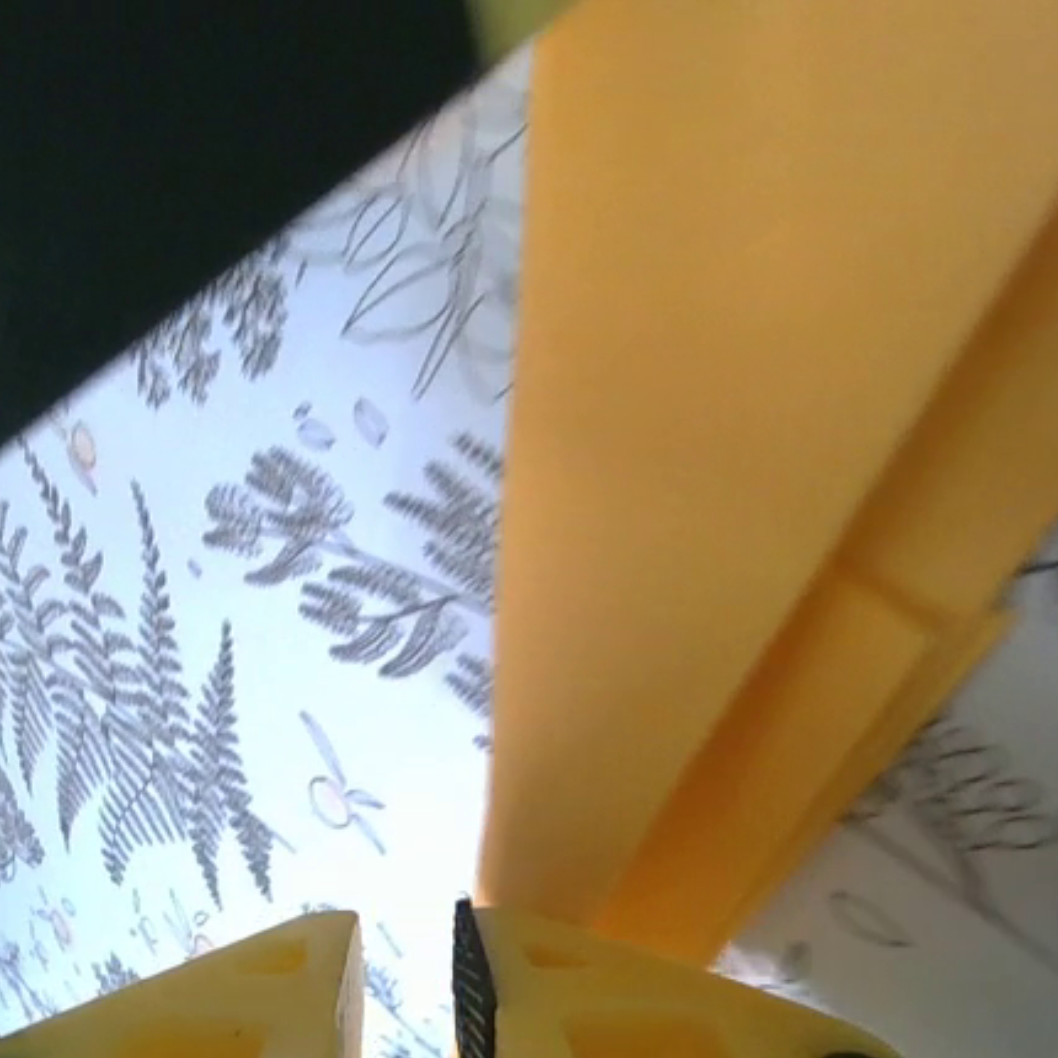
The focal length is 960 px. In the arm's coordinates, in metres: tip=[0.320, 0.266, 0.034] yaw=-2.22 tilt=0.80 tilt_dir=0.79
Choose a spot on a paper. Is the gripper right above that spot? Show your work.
Paper: pixel (323, 611)
Where the gripper would land: (528, 871)
Offset right in the picture: about -0.039 m
Offset up in the picture: about 0.020 m
Picture right, in the arm's axes = (cos(yaw), sin(yaw)) = (cos(-2.22), sin(-2.22)) = (-0.605, -0.797)
Picture up, in the arm's axes = (-sin(yaw), cos(yaw)) = (0.797, -0.605)
Move = offset right * picture right + offset up * picture up = -0.039 * (-0.605, -0.797) + 0.020 * (0.797, -0.605) = (0.040, 0.019) m
New position = tip + move = (0.320, 0.266) + (0.040, 0.019) = (0.360, 0.285) m
Length of the move = sqrt(0.040^2 + 0.019^2) = 0.044 m
Lined up (within 0.02 m)? 0.044 >= 0.02, so no
